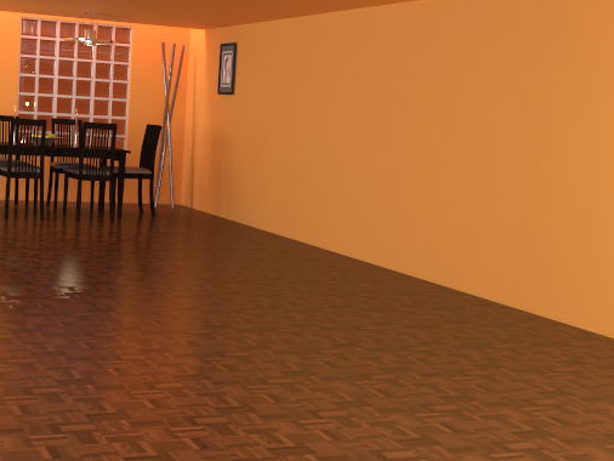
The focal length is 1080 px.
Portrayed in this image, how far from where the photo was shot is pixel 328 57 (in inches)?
310

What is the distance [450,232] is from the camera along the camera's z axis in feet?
21.0

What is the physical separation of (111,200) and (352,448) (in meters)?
5.96

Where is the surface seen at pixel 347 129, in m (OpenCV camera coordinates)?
(0.28, -0.71, 7.58)

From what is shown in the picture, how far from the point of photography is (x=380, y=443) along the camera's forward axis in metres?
3.20

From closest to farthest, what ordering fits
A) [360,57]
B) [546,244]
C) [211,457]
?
[211,457] → [546,244] → [360,57]

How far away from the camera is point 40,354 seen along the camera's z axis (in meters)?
3.98

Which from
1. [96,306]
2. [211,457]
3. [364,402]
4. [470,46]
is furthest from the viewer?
[470,46]

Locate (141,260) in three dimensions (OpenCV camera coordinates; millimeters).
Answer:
(-1031, 185, 6645)

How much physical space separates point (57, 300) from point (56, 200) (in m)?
4.35

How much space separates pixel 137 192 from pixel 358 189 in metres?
3.71

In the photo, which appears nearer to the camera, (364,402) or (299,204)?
(364,402)

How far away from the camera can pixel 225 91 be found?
966 centimetres

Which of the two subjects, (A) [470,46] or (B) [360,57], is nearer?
(A) [470,46]

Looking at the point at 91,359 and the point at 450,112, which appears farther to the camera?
the point at 450,112

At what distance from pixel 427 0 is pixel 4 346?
372 cm

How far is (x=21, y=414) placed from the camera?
10.5 ft

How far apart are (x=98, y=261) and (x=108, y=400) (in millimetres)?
3122

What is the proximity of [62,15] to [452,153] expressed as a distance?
4505 mm

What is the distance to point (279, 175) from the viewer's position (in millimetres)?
8603

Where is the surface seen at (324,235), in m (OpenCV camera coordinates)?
(0.13, 0.04, 7.88)

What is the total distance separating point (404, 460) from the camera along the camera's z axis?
121 inches

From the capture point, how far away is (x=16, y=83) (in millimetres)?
9895
